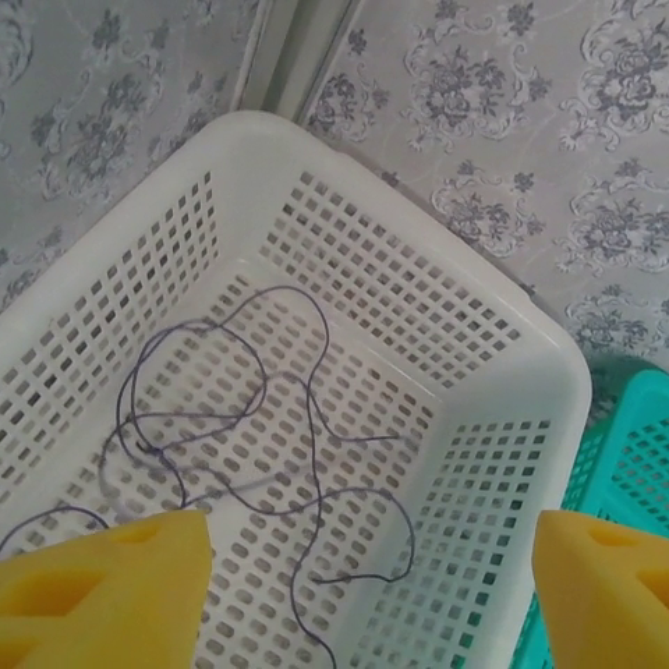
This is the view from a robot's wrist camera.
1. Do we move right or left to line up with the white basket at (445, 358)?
right
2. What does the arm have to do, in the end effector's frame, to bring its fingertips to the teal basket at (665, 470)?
right 21.7 cm, down 18.9 cm, forward 24.9 cm
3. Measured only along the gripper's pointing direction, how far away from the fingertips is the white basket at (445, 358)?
around 26.2 cm
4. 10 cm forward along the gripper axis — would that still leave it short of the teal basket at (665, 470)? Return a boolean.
true
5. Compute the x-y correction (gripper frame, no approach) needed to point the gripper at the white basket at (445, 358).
right 5.1 cm, down 10.4 cm
